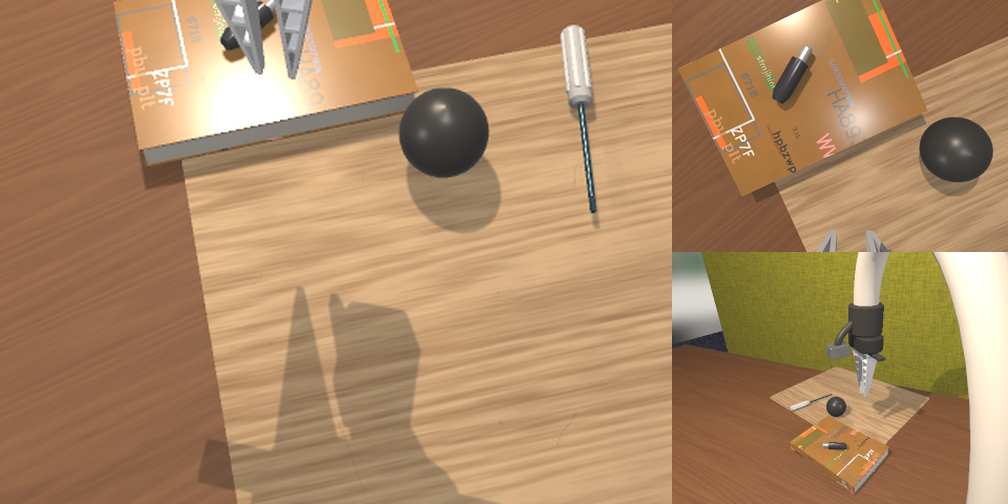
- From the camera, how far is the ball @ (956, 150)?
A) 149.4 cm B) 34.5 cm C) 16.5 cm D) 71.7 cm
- C
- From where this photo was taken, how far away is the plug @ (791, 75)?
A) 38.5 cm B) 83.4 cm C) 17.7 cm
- C
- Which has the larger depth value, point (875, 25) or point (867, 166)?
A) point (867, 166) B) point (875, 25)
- A
